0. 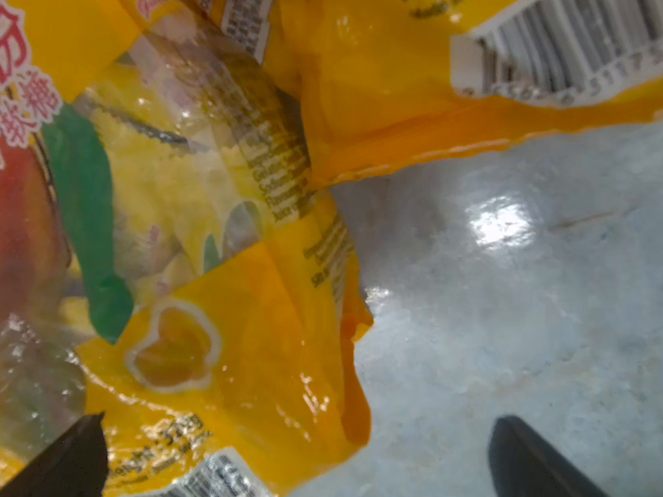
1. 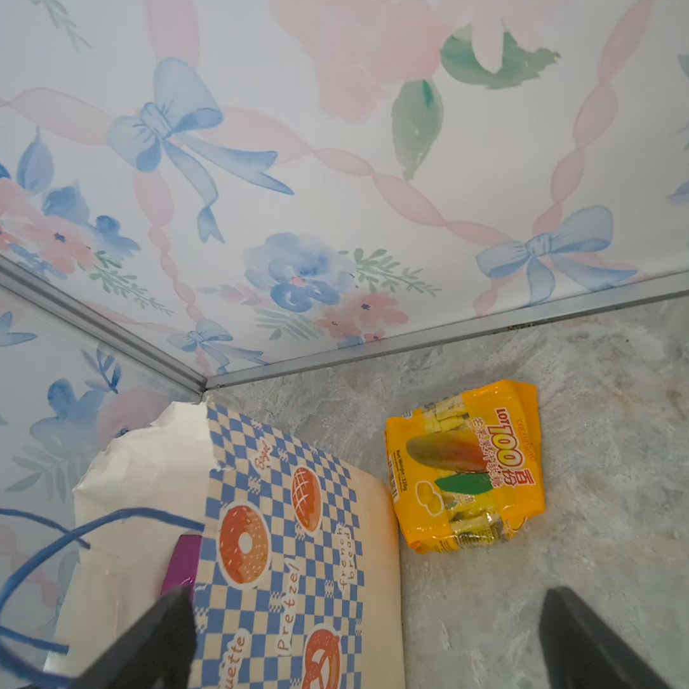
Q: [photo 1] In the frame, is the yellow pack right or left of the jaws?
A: right
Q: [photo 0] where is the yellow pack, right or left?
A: left
